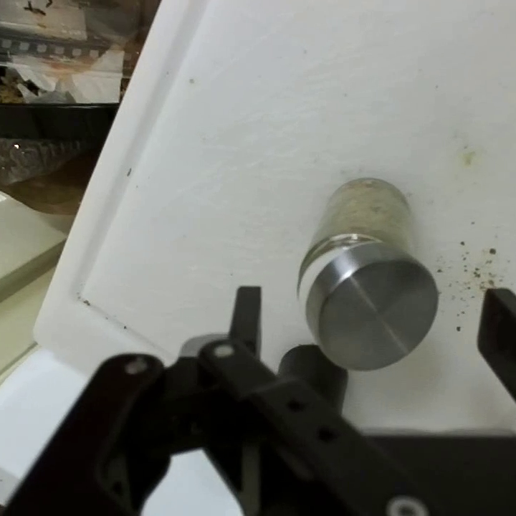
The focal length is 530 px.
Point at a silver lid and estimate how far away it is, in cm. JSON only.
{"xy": [372, 296], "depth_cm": 17.1}
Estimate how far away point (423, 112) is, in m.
0.237
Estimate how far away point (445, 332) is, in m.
0.278
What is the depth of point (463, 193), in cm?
24.8
